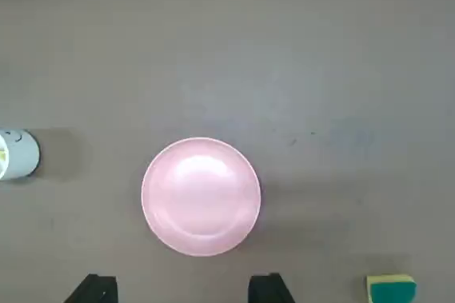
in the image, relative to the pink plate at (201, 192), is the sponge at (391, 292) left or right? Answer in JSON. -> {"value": "right"}
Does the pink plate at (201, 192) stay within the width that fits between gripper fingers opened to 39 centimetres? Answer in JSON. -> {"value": true}
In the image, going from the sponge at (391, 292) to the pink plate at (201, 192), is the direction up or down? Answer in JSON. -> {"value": "up"}
